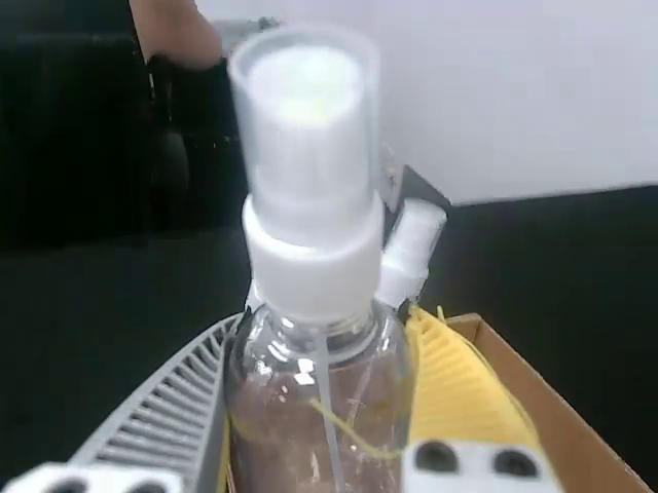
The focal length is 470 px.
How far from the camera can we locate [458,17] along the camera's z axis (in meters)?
1.288

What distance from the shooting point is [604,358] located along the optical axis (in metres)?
0.327

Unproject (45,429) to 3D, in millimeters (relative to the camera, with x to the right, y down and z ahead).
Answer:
(-152, 106, 263)

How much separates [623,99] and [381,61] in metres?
1.147

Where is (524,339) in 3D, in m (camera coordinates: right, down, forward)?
(0.151, 0.072, 0.343)

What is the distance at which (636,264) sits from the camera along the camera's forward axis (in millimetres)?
437

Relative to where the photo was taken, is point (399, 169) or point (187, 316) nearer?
point (187, 316)

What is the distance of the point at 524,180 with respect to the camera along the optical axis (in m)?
1.091

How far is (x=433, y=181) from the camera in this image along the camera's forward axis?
1.547 m

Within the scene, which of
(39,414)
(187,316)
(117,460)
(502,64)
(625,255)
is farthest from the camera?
(502,64)

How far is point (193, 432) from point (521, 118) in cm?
114.9

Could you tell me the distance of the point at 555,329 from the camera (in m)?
0.354

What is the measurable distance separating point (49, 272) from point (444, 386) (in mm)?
386

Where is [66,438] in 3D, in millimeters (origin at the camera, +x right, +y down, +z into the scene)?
(-138, 109, 259)

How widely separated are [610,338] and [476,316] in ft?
0.497

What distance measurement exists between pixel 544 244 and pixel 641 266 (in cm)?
8.4

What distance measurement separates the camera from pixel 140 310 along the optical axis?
35.4cm

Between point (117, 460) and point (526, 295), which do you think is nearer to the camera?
point (117, 460)

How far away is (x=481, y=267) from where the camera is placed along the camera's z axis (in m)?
0.425

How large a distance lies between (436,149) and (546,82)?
1.700 ft

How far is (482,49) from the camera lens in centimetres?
119.7

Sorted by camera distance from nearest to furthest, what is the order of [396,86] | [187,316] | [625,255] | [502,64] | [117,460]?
1. [117,460]
2. [187,316]
3. [625,255]
4. [502,64]
5. [396,86]

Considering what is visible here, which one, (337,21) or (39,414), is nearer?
(39,414)
